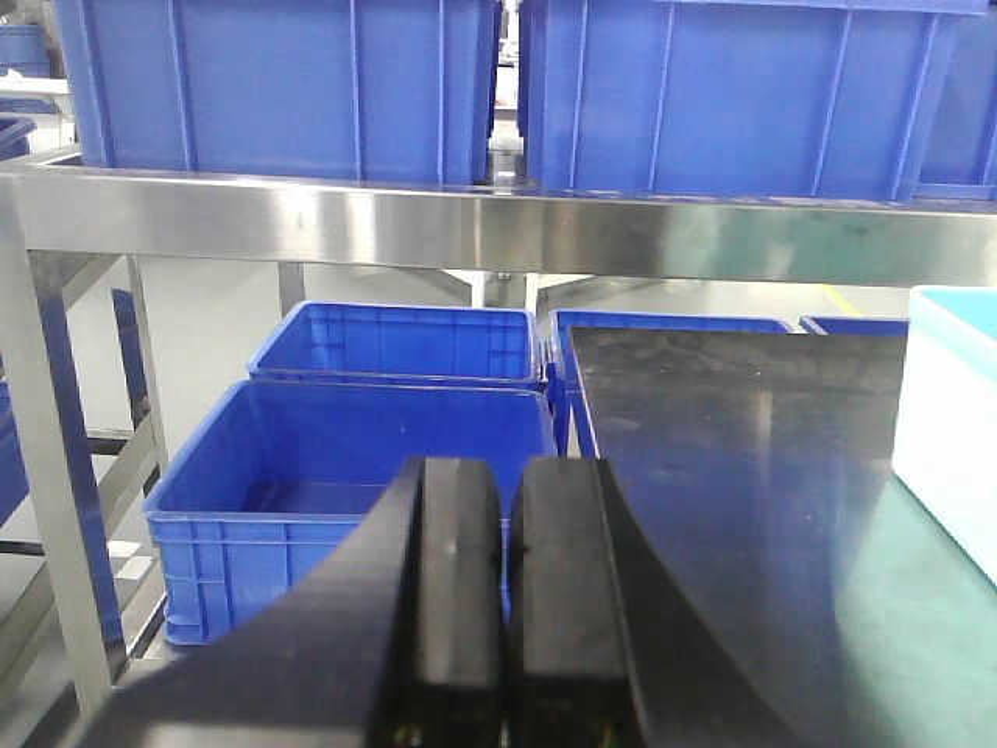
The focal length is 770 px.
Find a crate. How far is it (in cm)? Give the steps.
Position in the image: (673, 97)
Endpoints: (530, 99), (938, 99)
Size in pixels = 938 − 530 = 408 px
Physical size ≈ 32.6 cm
Distance = focal length × physical size ÷ size in pixels = 770 × 32.6 ÷ 408 = 61.5 cm
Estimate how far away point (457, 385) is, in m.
1.132
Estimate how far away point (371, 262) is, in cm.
60.7
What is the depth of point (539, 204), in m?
0.586
